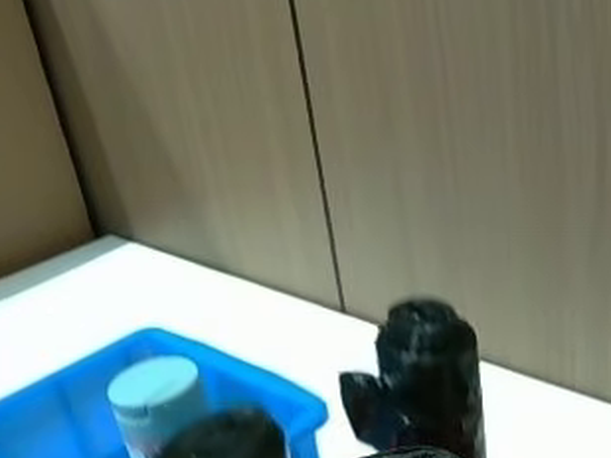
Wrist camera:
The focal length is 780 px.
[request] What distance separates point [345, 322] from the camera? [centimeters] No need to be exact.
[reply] 64 centimeters
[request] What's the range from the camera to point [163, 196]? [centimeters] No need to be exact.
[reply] 80 centimeters
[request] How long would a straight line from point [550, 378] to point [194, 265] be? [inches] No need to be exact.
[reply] 16 inches
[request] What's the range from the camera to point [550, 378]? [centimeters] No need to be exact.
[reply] 51 centimeters
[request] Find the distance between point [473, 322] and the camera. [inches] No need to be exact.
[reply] 21 inches
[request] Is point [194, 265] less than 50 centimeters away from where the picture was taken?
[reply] no
